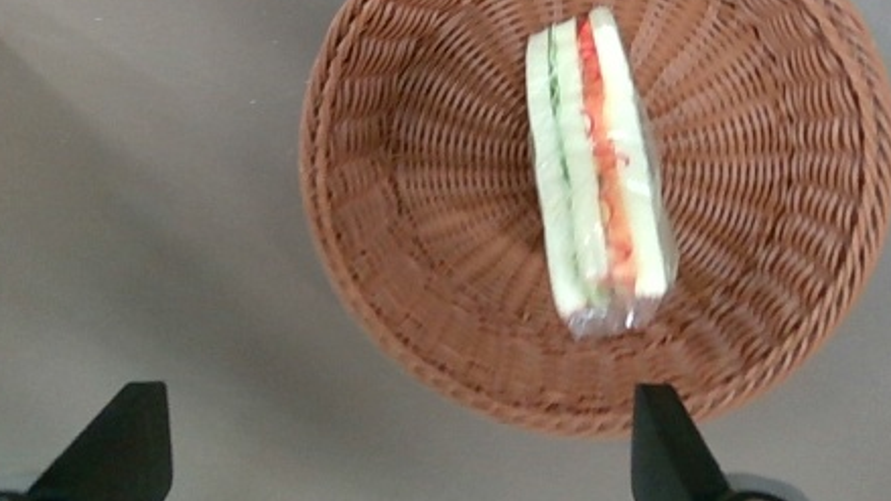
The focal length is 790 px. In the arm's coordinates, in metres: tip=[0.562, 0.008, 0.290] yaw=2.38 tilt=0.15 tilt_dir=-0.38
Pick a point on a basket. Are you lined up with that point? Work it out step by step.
Basket: pixel (756, 65)
Going straight down, the gripper lands at: (511, 127)
Error right in the picture ≈ 0.127 m
Error up in the picture ≈ 0.034 m
Picture right, in the arm's axes = (cos(yaw), sin(yaw)) = (cos(2.38), sin(2.38)) = (-0.724, 0.690)
Picture up, in the arm's axes = (-sin(yaw), cos(yaw)) = (-0.690, -0.724)
Move = error right * picture right + error up * picture up = 0.127 * (-0.724, 0.690) + 0.034 * (-0.690, -0.724) = (-0.115, 0.063) m
Target = tip + move = (0.562, 0.008) + (-0.115, 0.063) = (0.447, 0.071) m
Distance to move = sqrt((-0.115)^2 + 0.063^2) = 0.131 m
Lined up (within 0.02 m)? 0.131 >= 0.02, so no
